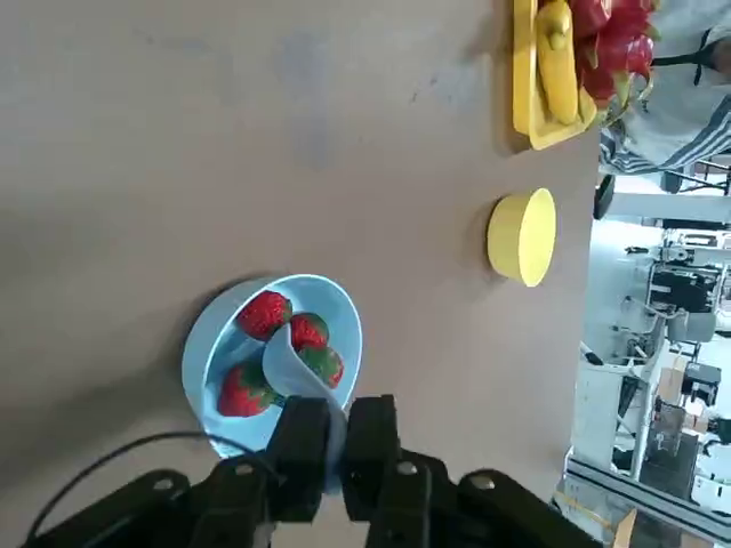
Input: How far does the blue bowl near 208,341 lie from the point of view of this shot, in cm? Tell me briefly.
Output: I'd estimate 23.9 centimeters.
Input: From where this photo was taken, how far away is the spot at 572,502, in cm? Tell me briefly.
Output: About 288.1 centimeters from the camera.
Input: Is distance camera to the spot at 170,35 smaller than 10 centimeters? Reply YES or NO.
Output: NO
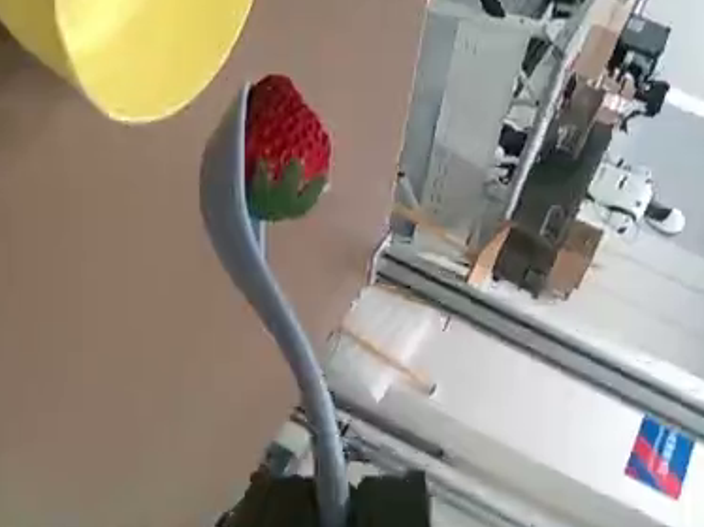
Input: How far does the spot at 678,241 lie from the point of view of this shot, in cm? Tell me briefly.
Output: I'd estimate 525.6 centimeters.
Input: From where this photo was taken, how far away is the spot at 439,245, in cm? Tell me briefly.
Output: About 344.4 centimeters from the camera.
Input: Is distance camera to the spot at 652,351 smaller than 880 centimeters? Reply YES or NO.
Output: YES
